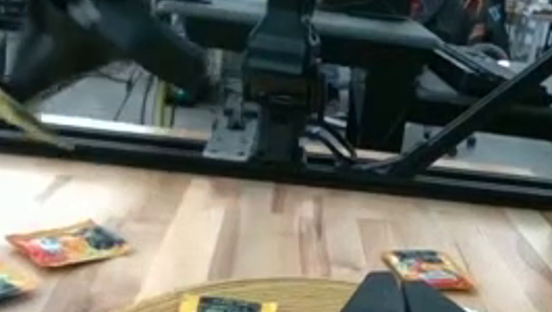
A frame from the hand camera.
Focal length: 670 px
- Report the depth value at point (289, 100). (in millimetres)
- About 787 millimeters
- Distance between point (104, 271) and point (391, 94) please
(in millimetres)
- About 718 millimeters
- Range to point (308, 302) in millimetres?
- About 508 millimeters
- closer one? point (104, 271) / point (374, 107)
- Point (104, 271)
